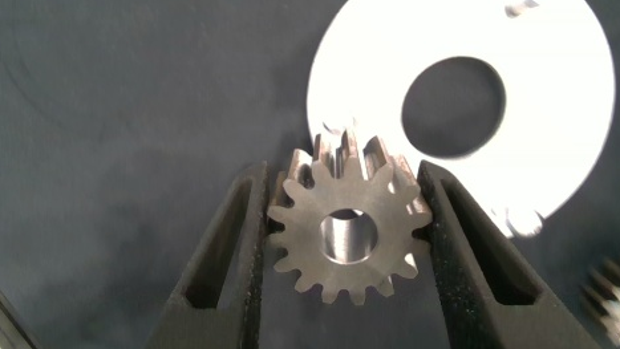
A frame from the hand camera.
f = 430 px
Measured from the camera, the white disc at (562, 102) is 7.9 inches away.
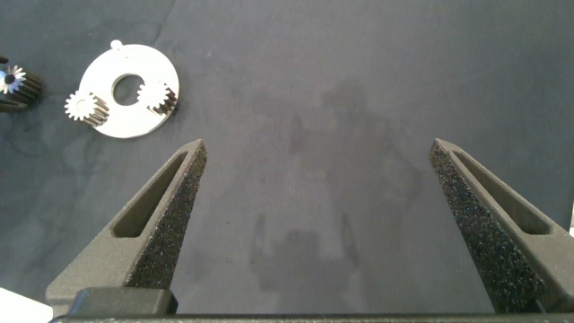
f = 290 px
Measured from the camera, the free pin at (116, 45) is 16.4 inches away.
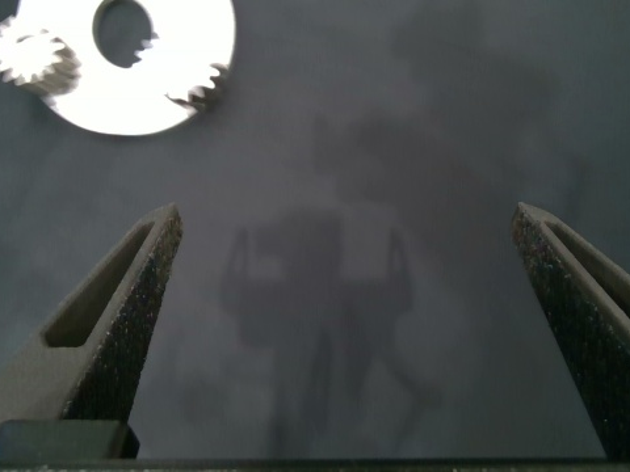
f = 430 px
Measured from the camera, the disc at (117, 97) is 11.1 inches away.
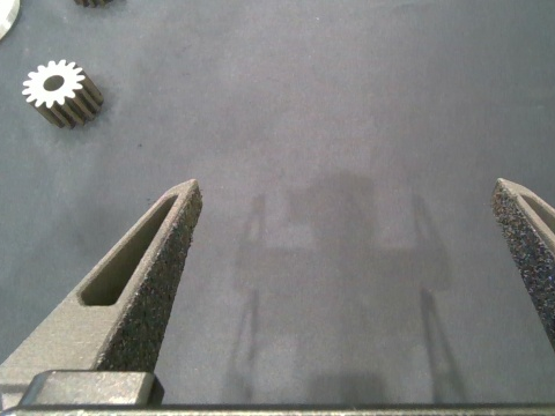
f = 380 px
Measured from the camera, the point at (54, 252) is 10.0 inches away.
